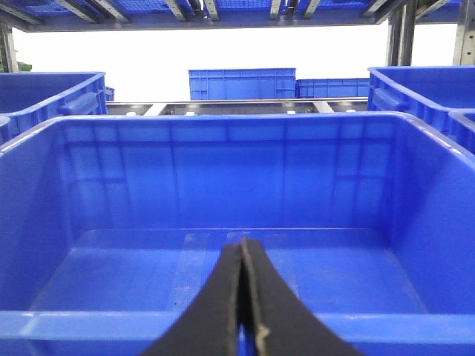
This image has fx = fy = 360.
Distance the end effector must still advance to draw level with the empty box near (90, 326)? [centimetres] 3cm.
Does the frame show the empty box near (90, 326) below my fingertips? Yes.
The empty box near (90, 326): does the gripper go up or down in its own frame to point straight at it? Down.
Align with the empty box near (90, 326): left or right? Left.
